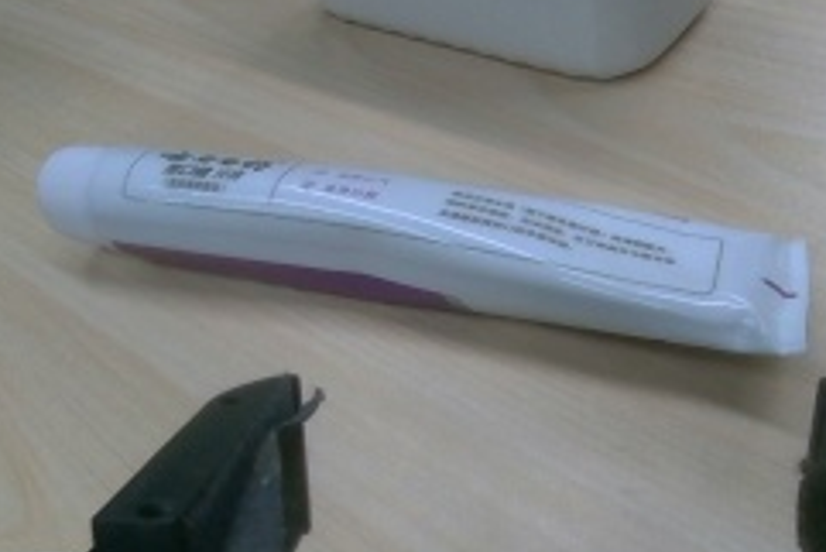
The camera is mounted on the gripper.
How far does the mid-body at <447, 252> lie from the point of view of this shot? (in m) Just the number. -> 0.167
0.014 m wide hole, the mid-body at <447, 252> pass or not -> No.
